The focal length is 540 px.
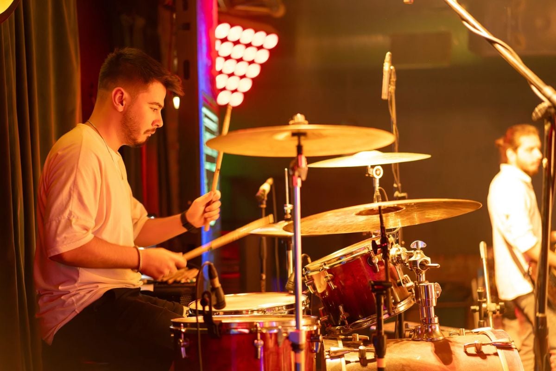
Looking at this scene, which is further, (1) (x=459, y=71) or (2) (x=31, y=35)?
(1) (x=459, y=71)

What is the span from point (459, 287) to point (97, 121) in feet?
9.99

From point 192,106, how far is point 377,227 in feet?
6.80

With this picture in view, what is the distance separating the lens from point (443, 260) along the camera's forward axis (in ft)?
13.6

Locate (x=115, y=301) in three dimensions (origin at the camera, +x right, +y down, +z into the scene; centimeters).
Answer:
(-57, 41, 190)

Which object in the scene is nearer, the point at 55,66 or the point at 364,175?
the point at 55,66

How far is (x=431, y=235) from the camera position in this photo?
4.14 meters

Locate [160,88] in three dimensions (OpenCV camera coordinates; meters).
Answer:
(-0.48, -0.40, 2.23)

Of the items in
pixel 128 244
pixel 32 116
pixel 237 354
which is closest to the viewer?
pixel 237 354

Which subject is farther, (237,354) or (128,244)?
(128,244)

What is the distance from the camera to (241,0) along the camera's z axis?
4.12 metres

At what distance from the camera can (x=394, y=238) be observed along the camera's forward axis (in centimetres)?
276

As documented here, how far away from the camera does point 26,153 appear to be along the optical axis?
245cm

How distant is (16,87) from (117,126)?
0.67m

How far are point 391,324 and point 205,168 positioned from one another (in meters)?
1.70

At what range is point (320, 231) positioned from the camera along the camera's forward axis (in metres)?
2.17

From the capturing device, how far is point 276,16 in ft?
13.7

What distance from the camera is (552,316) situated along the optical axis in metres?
3.93

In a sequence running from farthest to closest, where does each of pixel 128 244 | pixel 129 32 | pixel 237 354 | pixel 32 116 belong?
pixel 129 32 → pixel 32 116 → pixel 128 244 → pixel 237 354

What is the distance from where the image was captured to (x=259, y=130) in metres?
1.58

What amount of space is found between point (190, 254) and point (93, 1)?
96.0 inches

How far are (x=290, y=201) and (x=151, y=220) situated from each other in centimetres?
191

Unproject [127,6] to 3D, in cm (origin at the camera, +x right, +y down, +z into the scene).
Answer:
(-109, -129, 392)
